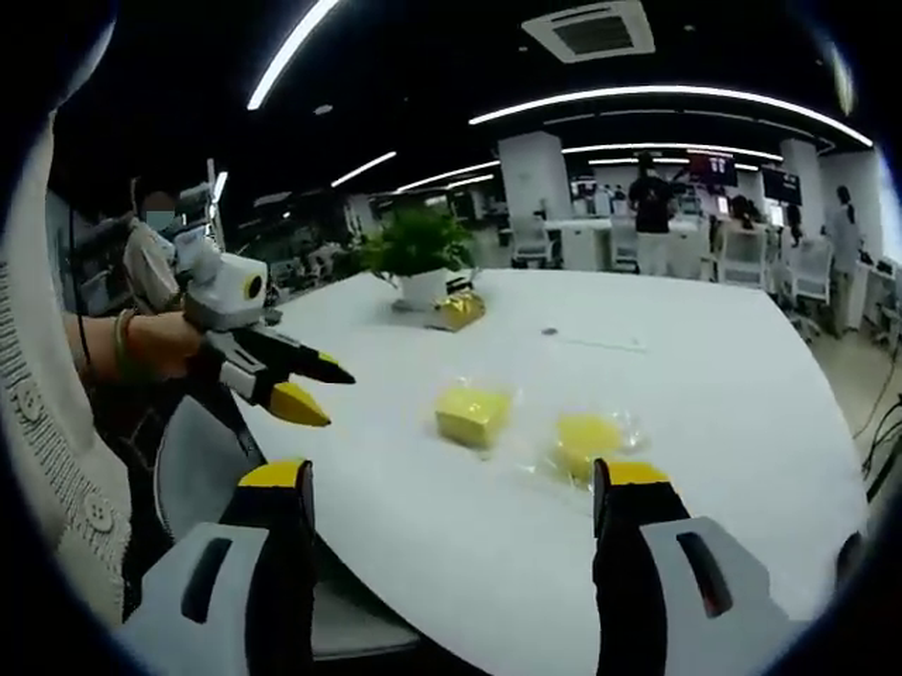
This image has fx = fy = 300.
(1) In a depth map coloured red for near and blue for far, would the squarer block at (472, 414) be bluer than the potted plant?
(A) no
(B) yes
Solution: A
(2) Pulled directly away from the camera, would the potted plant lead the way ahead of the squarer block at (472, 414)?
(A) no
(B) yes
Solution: B
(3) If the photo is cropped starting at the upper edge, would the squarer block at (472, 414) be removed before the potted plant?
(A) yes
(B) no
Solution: B
